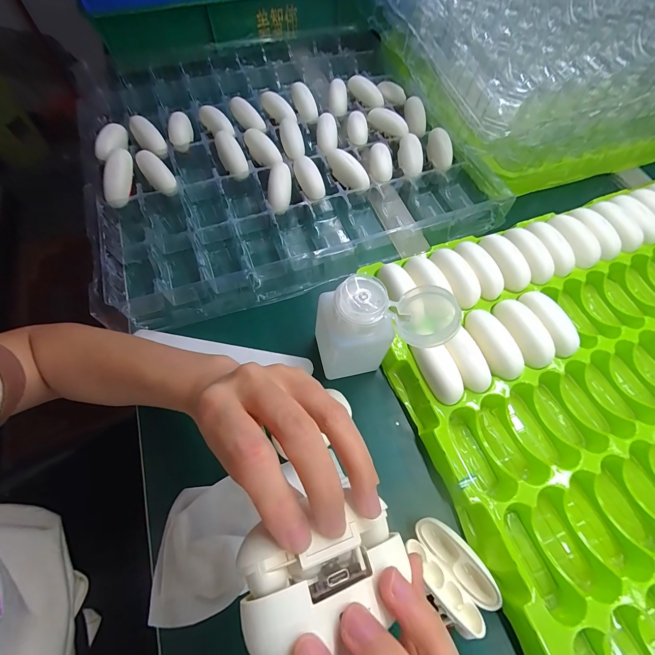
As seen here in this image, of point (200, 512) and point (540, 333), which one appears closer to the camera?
point (200, 512)

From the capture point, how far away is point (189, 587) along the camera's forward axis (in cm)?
22.2

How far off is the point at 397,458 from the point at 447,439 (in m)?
0.047

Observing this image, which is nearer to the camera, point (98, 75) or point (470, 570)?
point (470, 570)

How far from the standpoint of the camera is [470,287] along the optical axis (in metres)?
0.300

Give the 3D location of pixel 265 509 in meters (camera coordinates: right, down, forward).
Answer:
(-0.023, 0.066, 0.114)

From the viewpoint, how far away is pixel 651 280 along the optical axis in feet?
1.168

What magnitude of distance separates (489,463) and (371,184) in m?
0.314

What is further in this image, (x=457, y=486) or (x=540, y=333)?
(x=540, y=333)

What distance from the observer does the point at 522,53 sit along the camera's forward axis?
1.103 feet

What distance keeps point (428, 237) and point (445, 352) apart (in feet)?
0.598

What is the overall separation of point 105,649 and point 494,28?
2.482 ft

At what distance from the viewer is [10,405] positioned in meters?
0.231

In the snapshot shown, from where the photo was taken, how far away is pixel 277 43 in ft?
1.713

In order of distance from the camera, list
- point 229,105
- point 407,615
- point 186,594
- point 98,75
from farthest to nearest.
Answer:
point 98,75 → point 229,105 → point 186,594 → point 407,615

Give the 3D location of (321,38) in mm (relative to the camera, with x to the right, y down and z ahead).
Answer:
(-10, -474, 514)

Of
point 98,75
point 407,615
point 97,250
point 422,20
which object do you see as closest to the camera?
point 407,615

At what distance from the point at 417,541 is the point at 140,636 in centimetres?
29.7

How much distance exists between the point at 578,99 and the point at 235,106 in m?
0.394

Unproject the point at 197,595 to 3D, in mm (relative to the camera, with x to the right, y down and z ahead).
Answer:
(-91, 187, 219)

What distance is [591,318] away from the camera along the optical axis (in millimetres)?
334

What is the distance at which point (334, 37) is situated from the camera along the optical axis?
0.522 m

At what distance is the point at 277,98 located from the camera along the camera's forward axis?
420 millimetres
